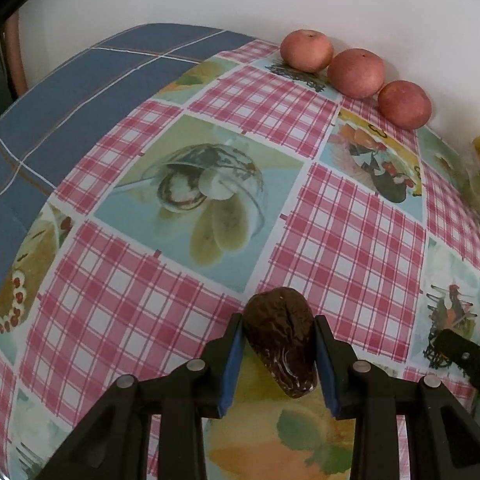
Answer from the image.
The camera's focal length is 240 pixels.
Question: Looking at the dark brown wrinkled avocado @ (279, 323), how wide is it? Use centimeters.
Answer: ~2.9 cm

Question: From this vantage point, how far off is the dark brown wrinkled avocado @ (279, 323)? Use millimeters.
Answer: ~104 mm

